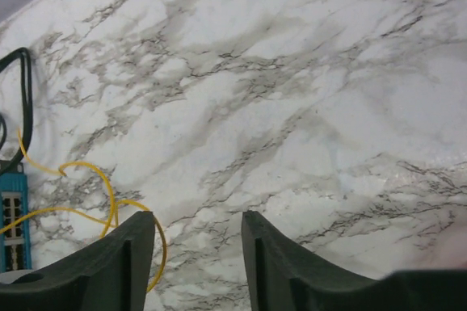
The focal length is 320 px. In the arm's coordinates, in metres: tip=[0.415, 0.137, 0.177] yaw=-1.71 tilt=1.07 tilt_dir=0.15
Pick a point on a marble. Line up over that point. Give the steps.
Marble: at (302, 103)
Where the gripper would land: (286, 218)
Offset right in the picture ≈ 0.022 m
Offset up in the picture ≈ 0.103 m
Picture right, in the arm's axes = (cos(yaw), sin(yaw)) = (cos(-1.71), sin(-1.71)) = (-0.139, -0.990)
Picture up, in the arm's axes = (-sin(yaw), cos(yaw)) = (0.990, -0.139)
Move = offset right × picture right + offset up × picture up = 0.022 × (-0.139, -0.990) + 0.103 × (0.990, -0.139) = (0.099, -0.036) m
Goal = tip + move = (0.415, 0.137) + (0.099, -0.036) = (0.514, 0.101) m
Length of the move = √(0.099² + (-0.036)²) = 0.105 m
Lined up to begin with (within 0.02 m)? 0.105 ≥ 0.02, so no
